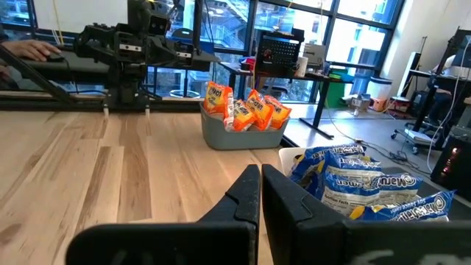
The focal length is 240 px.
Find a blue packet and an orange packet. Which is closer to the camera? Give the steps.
Blue packet: pixel (429, 208), depth ≈ 24.3 cm
Orange packet: pixel (262, 110), depth ≈ 53.3 cm
Depths: 24.3 < 53.3
Answer: blue packet
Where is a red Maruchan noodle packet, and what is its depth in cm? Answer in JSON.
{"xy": [244, 117], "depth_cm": 52.2}
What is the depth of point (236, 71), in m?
2.439
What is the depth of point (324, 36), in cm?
432.7
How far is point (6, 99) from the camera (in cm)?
60.7
